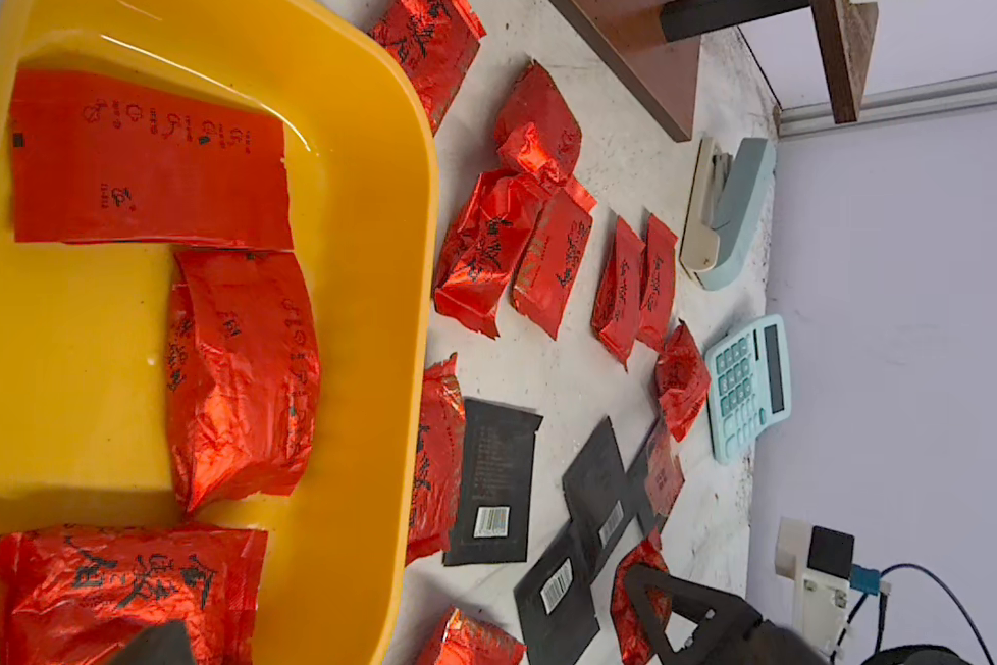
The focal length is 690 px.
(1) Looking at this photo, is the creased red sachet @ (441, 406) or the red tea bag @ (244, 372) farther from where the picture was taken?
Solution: the creased red sachet
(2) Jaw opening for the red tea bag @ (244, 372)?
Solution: 5.8 cm
